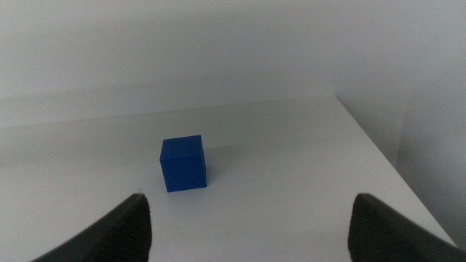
In reality, the blue cube at 183,164 is 5.2 centimetres wide.
Relative to the camera, the blue cube at 183,164 sits at a depth of 39.5 centimetres.
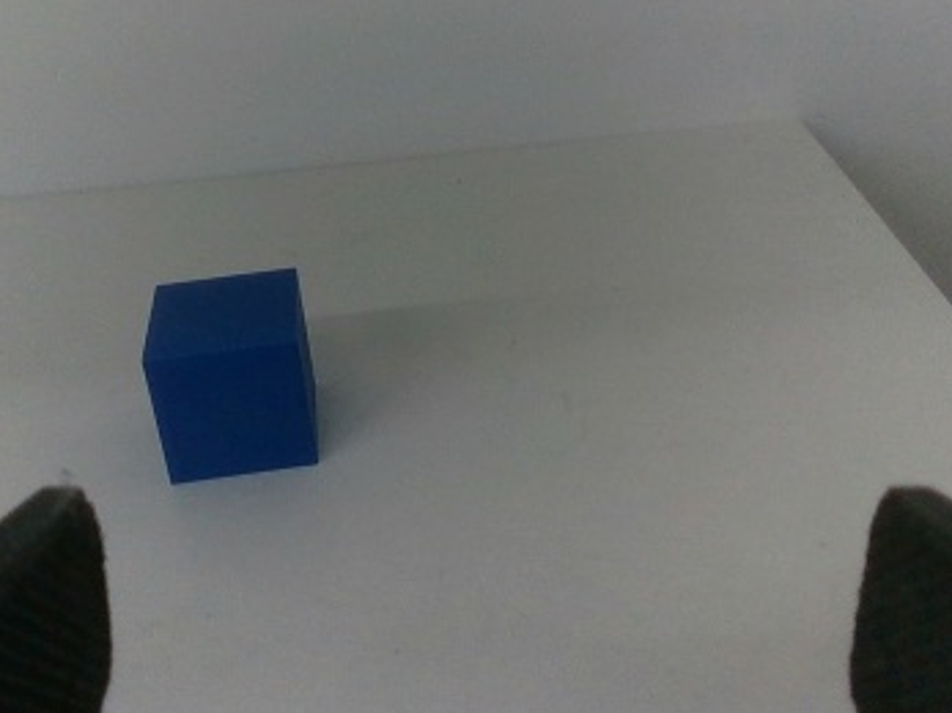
Relative to the camera, the blue cube at 231,377 sits at a depth of 39.6 centimetres.
